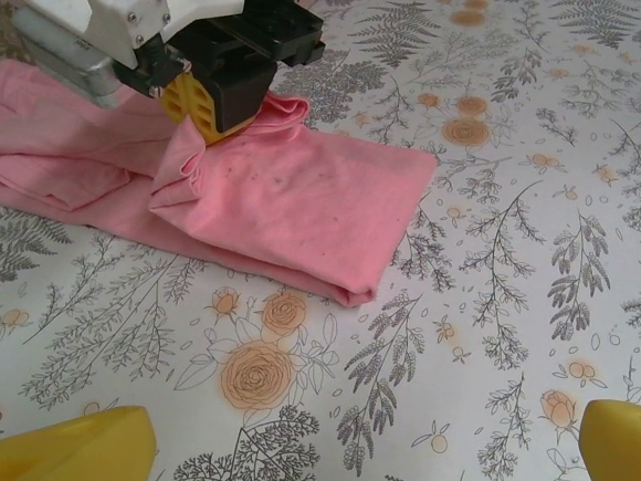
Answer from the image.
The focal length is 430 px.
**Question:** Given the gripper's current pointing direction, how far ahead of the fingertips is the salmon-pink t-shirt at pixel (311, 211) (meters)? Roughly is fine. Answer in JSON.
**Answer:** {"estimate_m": 0.19}

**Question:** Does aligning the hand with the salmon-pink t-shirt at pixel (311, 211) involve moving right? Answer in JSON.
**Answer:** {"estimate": false}

